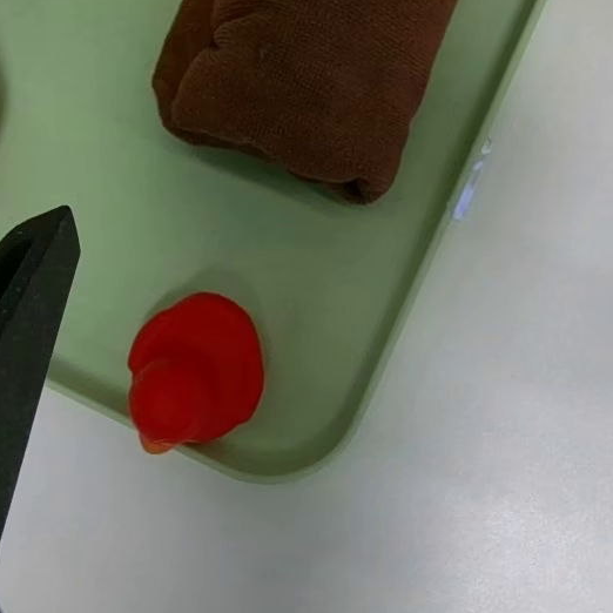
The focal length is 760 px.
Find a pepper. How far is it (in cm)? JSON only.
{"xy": [196, 370], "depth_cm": 24.1}
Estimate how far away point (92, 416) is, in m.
0.278
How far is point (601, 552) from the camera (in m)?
0.254
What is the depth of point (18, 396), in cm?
9.5
